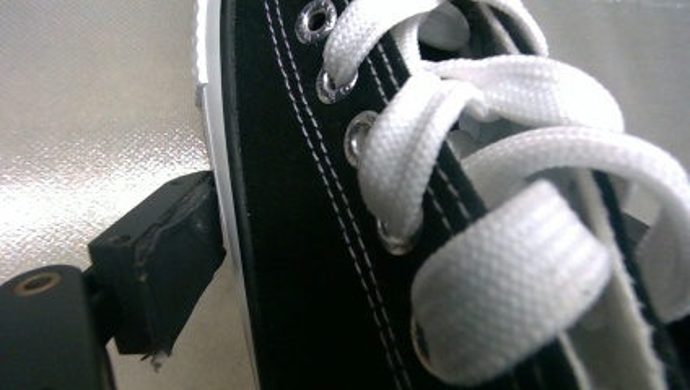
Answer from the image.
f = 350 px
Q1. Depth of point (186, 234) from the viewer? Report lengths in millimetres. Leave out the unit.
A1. 83

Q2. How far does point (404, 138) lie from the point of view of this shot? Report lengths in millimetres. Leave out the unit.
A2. 62

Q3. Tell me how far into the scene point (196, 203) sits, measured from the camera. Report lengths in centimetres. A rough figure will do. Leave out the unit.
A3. 9

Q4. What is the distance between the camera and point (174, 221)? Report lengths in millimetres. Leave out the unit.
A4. 79

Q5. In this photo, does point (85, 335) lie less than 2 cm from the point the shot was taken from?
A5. no

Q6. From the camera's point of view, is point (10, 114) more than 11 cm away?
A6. yes

